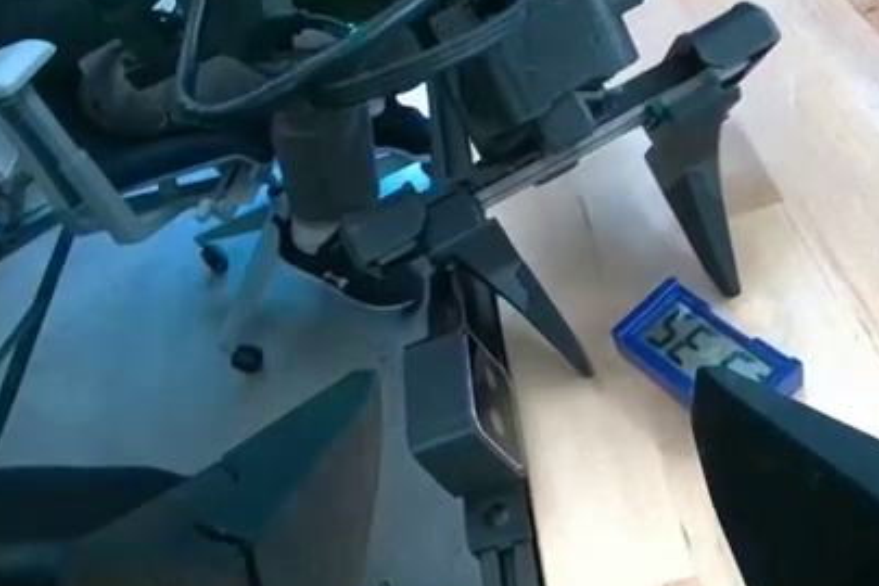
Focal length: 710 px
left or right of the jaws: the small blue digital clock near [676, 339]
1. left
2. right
2

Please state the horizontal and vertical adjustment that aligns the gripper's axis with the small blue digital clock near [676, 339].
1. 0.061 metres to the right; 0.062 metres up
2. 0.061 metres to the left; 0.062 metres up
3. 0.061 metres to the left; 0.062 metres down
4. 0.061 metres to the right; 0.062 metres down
4

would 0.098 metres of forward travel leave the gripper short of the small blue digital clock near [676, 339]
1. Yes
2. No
1

